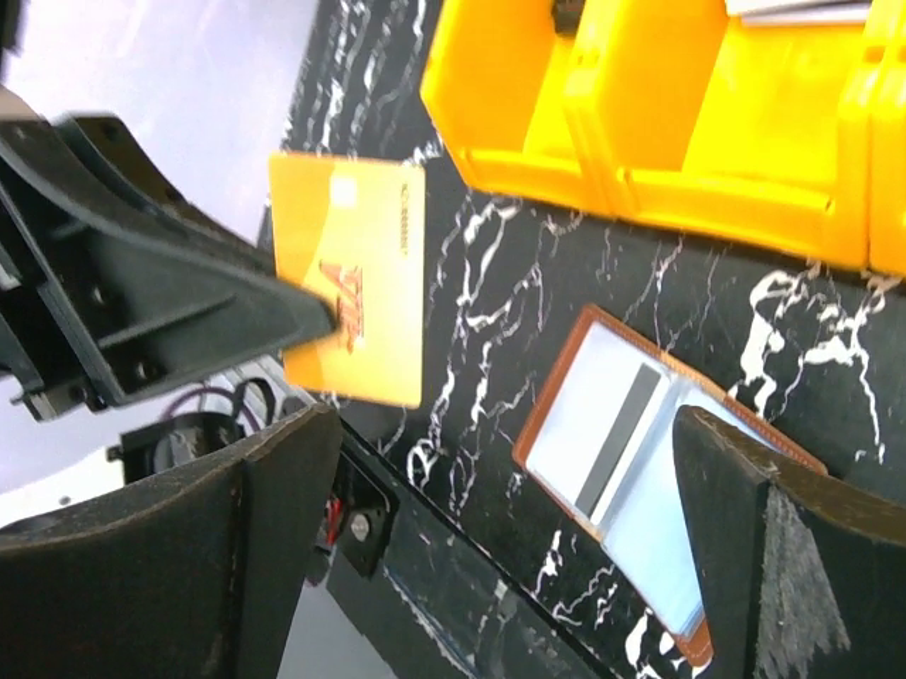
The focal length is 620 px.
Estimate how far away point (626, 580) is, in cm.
31.2
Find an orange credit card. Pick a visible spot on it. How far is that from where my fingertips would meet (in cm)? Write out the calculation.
Where the fingertips would meet: pixel (500, 418), depth: about 14.9 cm
Orange credit card: pixel (346, 198), depth: about 20.1 cm
Forward = object depth - fingertip depth = 20.1 - 14.9 = 5.2 cm
Right of the fingertips: about -5.3 cm
Down from the fingertips: about -6.6 cm
Total distance = sqrt(forward^2 + right^2 + down^2) = sqrt(5.2^2 + (-5.3)^2 + (-6.6)^2) = 9.9 cm
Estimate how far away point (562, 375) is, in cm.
34.8
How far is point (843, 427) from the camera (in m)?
0.250
